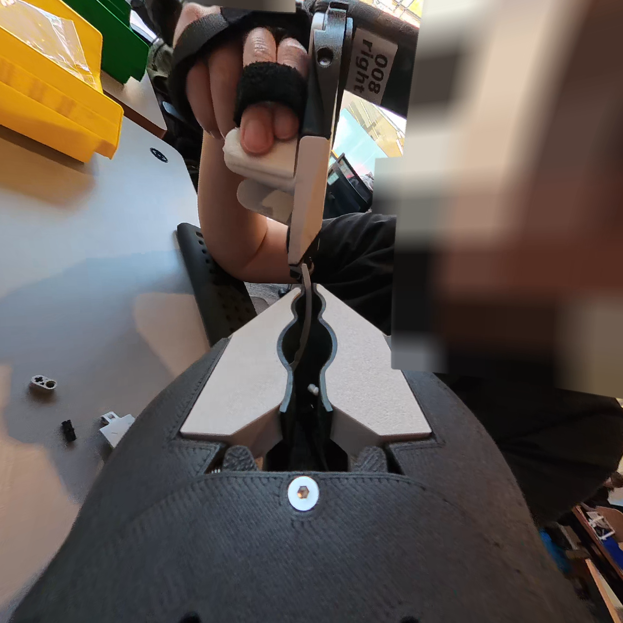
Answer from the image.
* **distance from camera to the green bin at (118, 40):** 53.7 cm
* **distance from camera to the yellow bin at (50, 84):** 28.4 cm
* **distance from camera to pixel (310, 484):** 5.2 cm
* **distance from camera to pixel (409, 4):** 375.9 cm
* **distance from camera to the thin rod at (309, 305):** 12.7 cm
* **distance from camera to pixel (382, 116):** 441.9 cm
